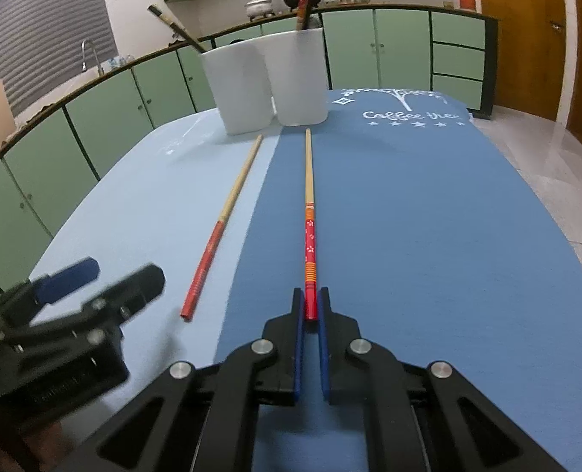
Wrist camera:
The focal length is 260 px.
Input: So how far is the white double utensil holder near [266, 82] from the spot at pixel [481, 349] in m?
Output: 0.335
Input: So how far is the spot at pixel [161, 311] from the darker blue mat near [416, 210] in m?
Output: 0.186
Input: So how far is the spot at pixel [157, 421] from the spot at pixel [413, 54] in m?
Output: 1.922
Input: So how far is the spot at pixel [184, 108] from the spot at pixel [478, 169] in m?
Output: 1.937
Input: Depth check: which is nearer the camera, the white double utensil holder near [266, 82] or the darker blue mat near [416, 210]?
Output: darker blue mat
Input: Along the viewing direction, how far away is the spot at pixel [481, 349] in m?
Output: 0.094
